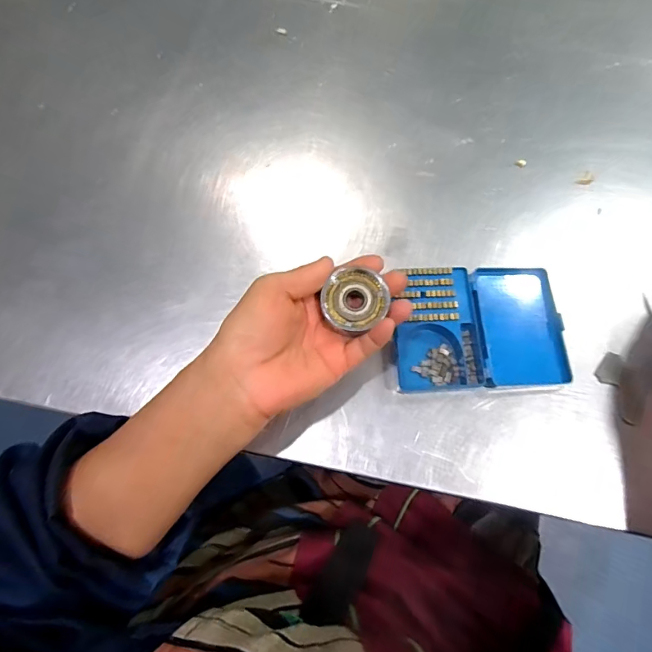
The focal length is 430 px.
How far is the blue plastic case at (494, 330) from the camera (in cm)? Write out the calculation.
Edges: (394, 336), (563, 336)
Real size ≈ 14.3 cm
Size in pixels = 563 - 394 = 169 px
Distance = focal length * real size / size in pixels = 430 * 14.3 / 169 = 36.4 cm
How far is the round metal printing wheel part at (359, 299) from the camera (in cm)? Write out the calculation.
Edges: (319, 299), (391, 299)
Real size ≈ 5.2 cm
Size in pixels = 391 - 319 = 72 px
Distance = focal length * real size / size in pixels = 430 * 5.2 / 72 = 31.1 cm
